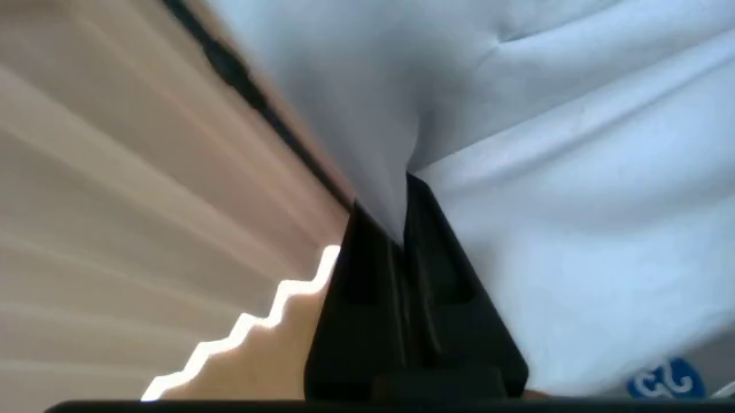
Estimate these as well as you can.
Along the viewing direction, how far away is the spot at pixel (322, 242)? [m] That's 1.132 m.
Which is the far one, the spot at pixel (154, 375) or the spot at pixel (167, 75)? Looks like the spot at pixel (154, 375).
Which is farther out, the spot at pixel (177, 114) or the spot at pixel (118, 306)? The spot at pixel (118, 306) is further.
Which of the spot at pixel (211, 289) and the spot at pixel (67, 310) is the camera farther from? That's the spot at pixel (211, 289).
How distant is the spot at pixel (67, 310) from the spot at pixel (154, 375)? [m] About 0.429 m.
